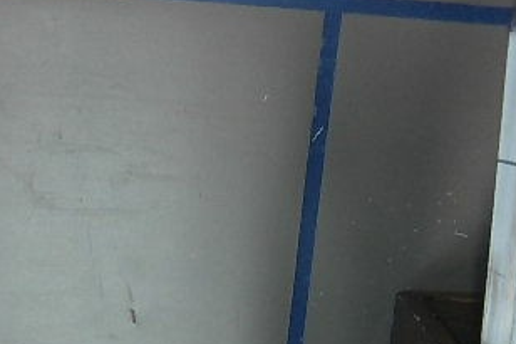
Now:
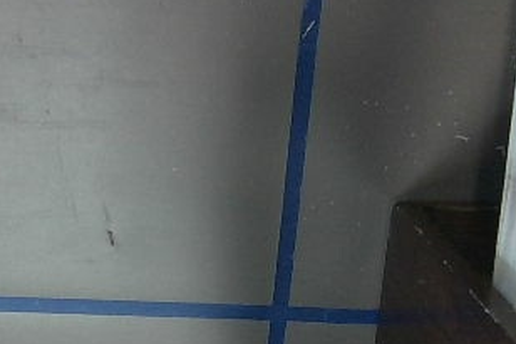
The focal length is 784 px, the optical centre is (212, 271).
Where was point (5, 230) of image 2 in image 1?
[37, 306]
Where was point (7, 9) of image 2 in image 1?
[50, 110]
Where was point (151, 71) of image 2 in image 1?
[175, 167]
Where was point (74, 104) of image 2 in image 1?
[105, 194]
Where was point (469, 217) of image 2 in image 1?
[467, 307]
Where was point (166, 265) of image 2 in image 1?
out of view
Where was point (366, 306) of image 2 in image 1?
out of view
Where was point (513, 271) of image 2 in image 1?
out of view
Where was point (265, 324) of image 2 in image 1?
out of view
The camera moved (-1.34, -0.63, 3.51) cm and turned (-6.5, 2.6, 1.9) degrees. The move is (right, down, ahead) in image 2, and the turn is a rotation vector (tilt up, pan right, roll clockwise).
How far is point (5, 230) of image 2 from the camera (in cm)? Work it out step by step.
Match in image 1: (37, 306)
Lens distortion: small
With the camera's turn undone = (37, 306) rotated by (6.5, -2.6, -1.9) degrees = (-1, 223)
Shift in y = 223 - 230 = -7 px, too small to triangulate
Estimated depth ≈ 44.7 cm
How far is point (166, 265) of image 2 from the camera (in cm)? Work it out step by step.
Match in image 1: out of view, so can't triangulate
Estimated depth ≈ 46.0 cm
